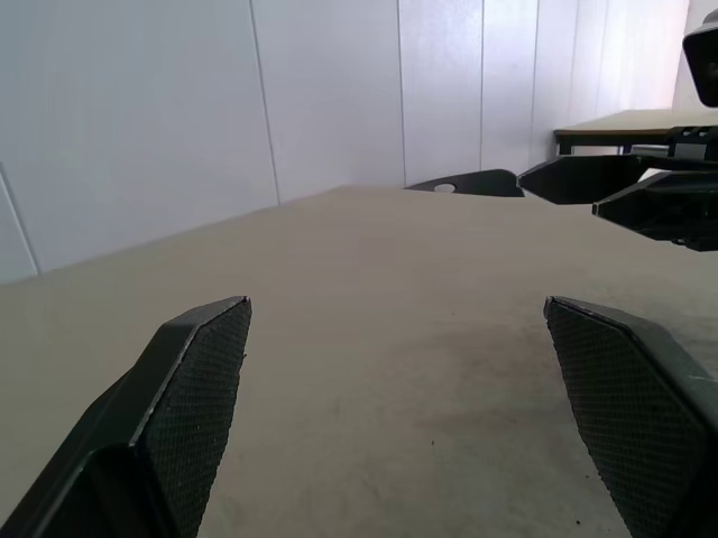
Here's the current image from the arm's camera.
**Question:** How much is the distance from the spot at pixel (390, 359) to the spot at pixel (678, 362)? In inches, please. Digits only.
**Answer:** 9.2

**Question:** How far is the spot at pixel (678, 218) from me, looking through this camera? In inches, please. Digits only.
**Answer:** 7.9

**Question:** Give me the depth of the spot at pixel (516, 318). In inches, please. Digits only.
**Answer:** 13.2

